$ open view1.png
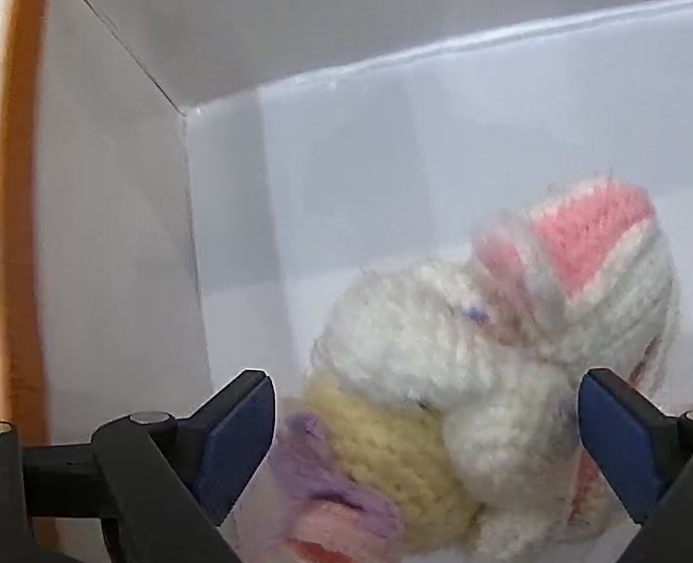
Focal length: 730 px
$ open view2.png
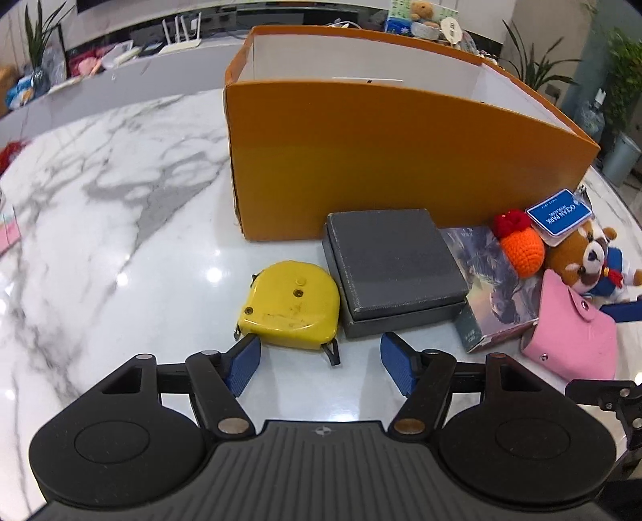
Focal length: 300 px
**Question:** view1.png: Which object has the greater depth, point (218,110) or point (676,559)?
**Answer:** point (218,110)

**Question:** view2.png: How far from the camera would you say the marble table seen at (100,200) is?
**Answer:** 20.9 centimetres

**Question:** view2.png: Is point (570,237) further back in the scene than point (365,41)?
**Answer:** no

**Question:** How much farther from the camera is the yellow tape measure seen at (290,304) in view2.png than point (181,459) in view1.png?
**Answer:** 4.9 centimetres

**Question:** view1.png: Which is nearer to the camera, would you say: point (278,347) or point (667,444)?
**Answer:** point (667,444)

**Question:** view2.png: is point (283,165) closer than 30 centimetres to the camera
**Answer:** yes

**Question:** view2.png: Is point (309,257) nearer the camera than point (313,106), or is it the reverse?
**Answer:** point (313,106)

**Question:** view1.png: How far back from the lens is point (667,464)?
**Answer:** 9.7 centimetres

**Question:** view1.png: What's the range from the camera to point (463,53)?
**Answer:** 23.3 centimetres

